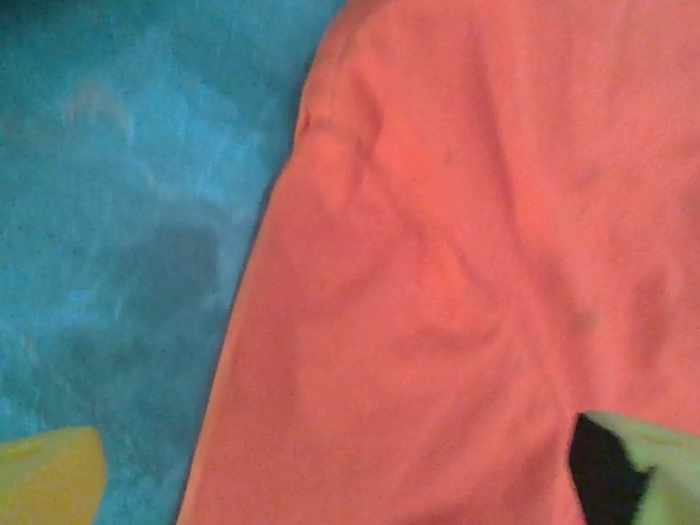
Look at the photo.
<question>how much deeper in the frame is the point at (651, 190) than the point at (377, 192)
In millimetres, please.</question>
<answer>43 millimeters</answer>
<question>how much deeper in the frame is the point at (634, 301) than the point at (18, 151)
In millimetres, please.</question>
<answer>75 millimeters</answer>
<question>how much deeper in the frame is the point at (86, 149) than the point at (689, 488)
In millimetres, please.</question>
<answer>71 millimeters</answer>
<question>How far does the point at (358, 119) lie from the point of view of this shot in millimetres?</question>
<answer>165 millimeters</answer>
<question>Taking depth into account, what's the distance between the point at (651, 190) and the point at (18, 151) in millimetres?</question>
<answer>229 millimeters</answer>
